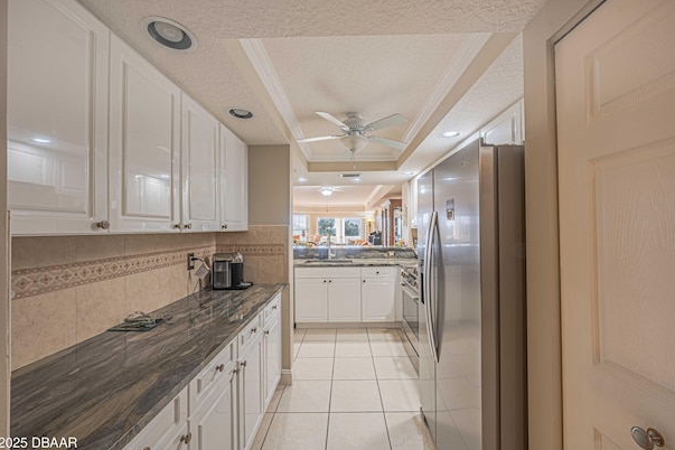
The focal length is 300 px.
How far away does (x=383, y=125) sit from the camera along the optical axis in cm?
252

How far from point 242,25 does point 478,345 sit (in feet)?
5.28

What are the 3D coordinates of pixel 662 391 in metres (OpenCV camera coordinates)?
(0.78, 0.40, 0.69)

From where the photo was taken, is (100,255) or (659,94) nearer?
(659,94)

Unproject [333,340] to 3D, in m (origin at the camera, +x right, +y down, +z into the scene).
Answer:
(-0.05, 1.46, 3.74)

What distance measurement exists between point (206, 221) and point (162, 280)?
1.58 ft

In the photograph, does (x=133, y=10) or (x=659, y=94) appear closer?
(x=659, y=94)

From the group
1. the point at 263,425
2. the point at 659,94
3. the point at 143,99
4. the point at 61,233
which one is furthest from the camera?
the point at 263,425

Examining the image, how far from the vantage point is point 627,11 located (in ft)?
2.56

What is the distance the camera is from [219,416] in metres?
1.36

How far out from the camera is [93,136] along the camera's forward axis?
1070mm

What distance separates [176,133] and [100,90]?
530 mm

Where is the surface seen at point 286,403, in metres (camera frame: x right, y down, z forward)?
(-0.41, 1.44, 2.40)

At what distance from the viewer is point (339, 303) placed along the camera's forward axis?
4099mm

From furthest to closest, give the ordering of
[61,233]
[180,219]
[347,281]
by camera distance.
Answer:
[347,281]
[180,219]
[61,233]

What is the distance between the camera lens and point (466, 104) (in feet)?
6.66

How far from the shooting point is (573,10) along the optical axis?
3.12 ft

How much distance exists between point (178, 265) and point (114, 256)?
606mm

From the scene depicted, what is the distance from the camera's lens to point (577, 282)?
960 mm

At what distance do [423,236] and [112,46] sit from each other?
70.0 inches

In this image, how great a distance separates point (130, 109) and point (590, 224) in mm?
1762

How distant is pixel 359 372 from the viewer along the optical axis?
2.88m

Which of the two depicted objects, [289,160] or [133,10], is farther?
[289,160]
